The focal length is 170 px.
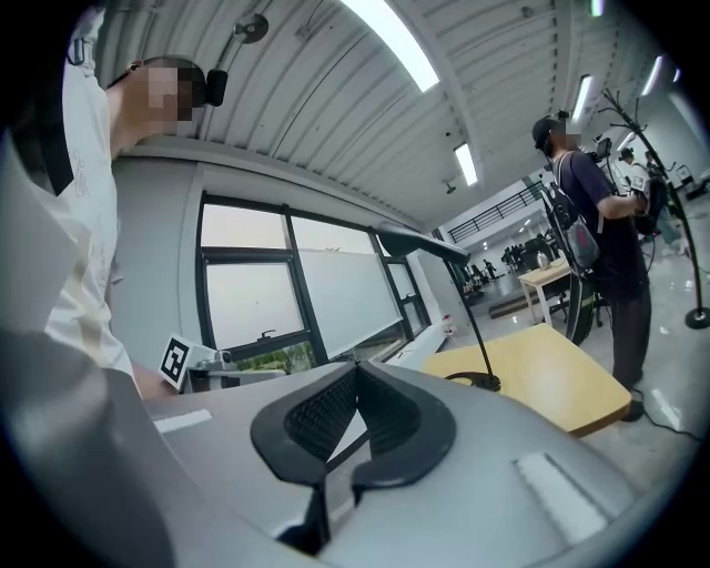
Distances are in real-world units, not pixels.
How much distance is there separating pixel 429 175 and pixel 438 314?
2575mm

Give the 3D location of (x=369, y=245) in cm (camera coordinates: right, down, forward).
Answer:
(23.3, -65.4, 299.3)

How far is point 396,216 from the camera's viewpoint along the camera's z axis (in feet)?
10.53

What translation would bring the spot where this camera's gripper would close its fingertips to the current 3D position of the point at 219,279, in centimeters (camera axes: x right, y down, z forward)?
(-113.3, -7.5, 104.7)

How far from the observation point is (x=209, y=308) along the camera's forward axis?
39.82 inches

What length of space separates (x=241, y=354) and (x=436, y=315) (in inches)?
125.28

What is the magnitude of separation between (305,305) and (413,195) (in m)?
2.85

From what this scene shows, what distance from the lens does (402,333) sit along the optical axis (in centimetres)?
266.4

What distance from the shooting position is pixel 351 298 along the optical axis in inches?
83.77

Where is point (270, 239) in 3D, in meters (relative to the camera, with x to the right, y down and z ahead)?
(-0.930, -0.456, 1.644)

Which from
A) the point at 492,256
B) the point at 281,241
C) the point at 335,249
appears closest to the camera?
the point at 281,241

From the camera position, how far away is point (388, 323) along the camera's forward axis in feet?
8.06

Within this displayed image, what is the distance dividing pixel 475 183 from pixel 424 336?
3.50m

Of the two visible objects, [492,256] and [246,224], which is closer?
[246,224]

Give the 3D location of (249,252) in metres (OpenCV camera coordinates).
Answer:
(-0.994, -0.270, 1.373)

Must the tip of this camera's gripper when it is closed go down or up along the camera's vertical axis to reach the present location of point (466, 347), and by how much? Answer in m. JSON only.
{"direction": "down", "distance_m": 0.273}

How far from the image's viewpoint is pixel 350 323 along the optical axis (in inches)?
77.58

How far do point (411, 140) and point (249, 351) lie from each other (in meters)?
2.87

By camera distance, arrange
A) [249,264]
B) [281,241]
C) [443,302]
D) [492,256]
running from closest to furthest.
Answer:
[249,264] → [281,241] → [443,302] → [492,256]

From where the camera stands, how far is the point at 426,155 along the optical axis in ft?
6.62

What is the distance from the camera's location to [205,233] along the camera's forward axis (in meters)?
1.17

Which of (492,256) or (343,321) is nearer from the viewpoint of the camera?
(343,321)

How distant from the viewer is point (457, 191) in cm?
313.3

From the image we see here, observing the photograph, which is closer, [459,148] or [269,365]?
[269,365]

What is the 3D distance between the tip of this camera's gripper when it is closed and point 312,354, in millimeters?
1606

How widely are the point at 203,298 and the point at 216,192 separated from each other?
1.11 m

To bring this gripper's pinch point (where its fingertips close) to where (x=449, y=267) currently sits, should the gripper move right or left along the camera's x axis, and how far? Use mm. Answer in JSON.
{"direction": "right", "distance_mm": 268}
